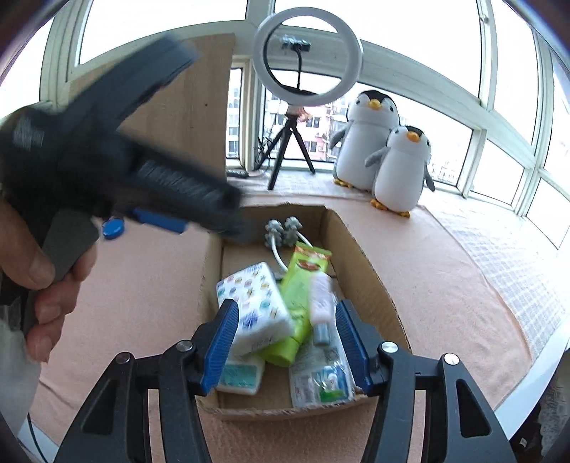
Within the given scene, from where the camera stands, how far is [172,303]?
0.235 metres

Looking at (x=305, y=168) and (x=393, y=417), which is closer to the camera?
(x=393, y=417)

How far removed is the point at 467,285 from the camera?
29.0 centimetres

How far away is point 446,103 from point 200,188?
0.847 metres

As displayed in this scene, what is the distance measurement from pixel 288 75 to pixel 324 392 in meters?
0.602

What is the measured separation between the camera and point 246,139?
542 mm

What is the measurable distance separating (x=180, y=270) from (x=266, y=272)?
0.156m

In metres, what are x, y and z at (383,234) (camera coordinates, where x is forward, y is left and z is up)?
(0.390, -0.186, 0.025)

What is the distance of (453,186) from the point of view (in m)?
0.736

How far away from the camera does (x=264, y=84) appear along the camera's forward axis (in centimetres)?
40.8

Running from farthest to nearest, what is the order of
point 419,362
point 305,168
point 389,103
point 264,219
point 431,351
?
1. point 305,168
2. point 389,103
3. point 264,219
4. point 431,351
5. point 419,362

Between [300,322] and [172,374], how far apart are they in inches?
5.31

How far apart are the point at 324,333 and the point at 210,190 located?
141 millimetres

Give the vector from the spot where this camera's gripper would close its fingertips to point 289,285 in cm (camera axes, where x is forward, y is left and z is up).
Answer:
(9.0, -0.3, -0.2)

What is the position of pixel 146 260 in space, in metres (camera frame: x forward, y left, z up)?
(0.287, 0.213, -0.021)

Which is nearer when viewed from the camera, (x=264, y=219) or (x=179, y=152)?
(x=264, y=219)

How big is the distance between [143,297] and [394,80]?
2.603 feet

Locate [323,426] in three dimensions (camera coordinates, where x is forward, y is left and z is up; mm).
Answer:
(143, -33, -157)

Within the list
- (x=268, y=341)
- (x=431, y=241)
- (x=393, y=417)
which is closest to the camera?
(x=393, y=417)

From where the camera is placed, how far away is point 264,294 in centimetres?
17.5

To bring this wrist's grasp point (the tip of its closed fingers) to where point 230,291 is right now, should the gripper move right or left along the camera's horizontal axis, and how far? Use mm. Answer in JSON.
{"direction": "left", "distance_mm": 51}

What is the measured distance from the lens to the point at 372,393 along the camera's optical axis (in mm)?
61

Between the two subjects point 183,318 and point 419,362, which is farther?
point 183,318

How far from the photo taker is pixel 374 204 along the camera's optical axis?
482 mm

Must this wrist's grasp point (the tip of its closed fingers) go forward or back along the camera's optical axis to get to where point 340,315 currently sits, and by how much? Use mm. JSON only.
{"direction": "back", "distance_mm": 24}

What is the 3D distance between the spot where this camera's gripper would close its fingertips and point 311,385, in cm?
8.5

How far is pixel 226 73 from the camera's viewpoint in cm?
37.5
